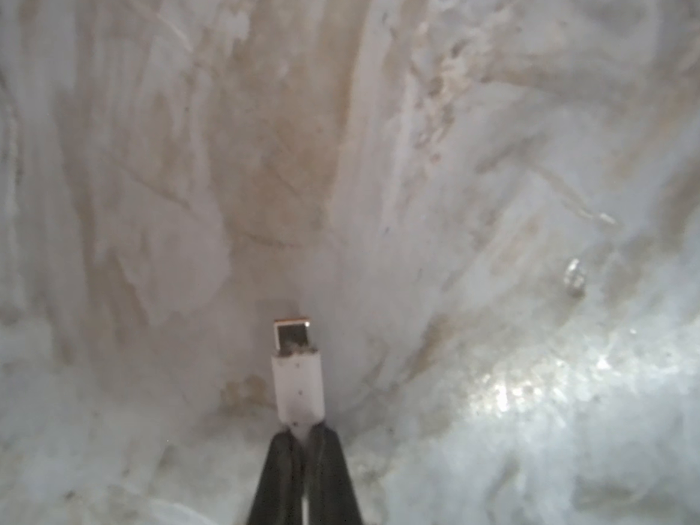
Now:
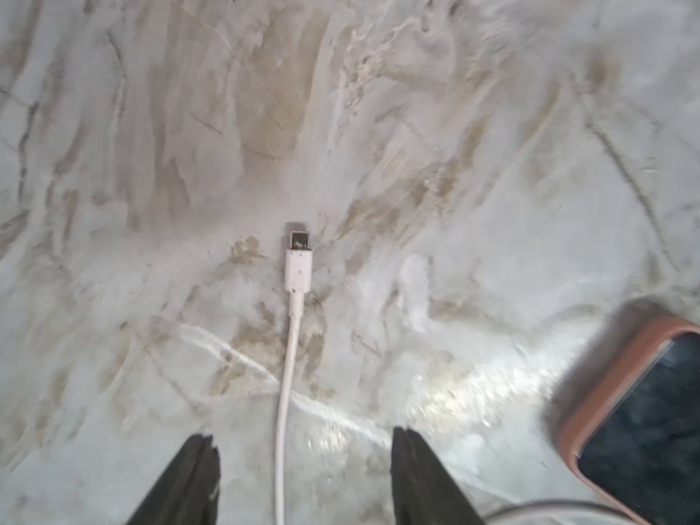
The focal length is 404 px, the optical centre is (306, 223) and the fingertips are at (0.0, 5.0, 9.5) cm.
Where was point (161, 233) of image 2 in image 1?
[108, 369]
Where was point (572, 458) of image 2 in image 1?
out of view
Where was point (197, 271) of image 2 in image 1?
[169, 426]
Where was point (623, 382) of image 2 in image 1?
out of view
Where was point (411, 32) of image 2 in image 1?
out of view
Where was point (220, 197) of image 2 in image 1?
[196, 312]
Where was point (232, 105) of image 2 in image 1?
[202, 155]
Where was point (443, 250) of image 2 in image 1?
[608, 401]
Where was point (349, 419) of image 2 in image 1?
out of view
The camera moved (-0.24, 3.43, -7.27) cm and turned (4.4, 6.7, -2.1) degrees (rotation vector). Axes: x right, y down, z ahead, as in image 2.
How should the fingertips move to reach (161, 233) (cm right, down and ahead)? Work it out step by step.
Match in image 1: (108, 369)
Lens distortion: small
Corrected for the turn = (108, 369) rotated by (-4.4, -6.7, 2.1) degrees = (31, 408)
Parallax in y = 408 − 233 = 175 px
Pixels from centre = 408 − 223 = 185 px
Depth = (focal length × move down − pixels from centre × move ahead) ÷ parallax = (404 × 3.43 − 185 × (-7.27)) ÷ 175 = (1385.72 − (-1344.95)) ÷ 175 = 2730.67 ÷ 175 = 15.6 cm
Right of the camera = (x − centre x) × depth ÷ focal length = (161 − 306) × 15.6 ÷ 404 = -5.6 cm
Down from the camera = (y − centre y) × depth ÷ focal length = (233 − 223) × 15.6 ÷ 404 = 0.4 cm
From the fingertips = (right, down, depth) − fingertips = (-5.6, 0.4, 15.6) − (0.0, 5.0, 9.5) = (-5.6, -4.6, 6.1) cm
Between the fingers? no
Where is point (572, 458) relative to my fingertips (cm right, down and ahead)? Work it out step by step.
Match in image 1: out of view, so can't triangulate
Depth by eye ≈ 16.3 cm
Right of the camera ≈ 10.8 cm
Down from the camera ≈ 8.8 cm
From the fingertips = (right, down, depth) − fingertips = (10.8, 8.8, 16.3) − (0.0, 5.0, 9.5) = (10.8, 3.8, 6.8) cm
Between the fingers? no
